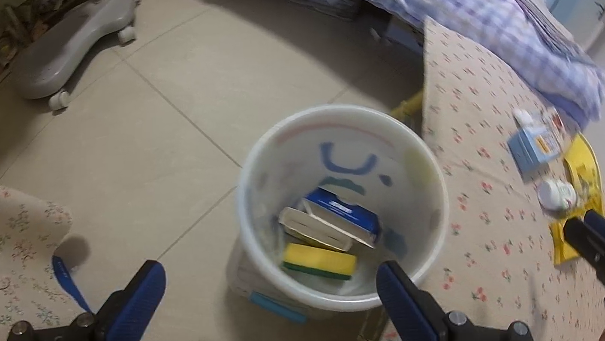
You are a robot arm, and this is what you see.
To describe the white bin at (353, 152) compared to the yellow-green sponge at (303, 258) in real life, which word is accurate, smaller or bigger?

bigger

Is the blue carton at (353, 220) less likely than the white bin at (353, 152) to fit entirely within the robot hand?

no

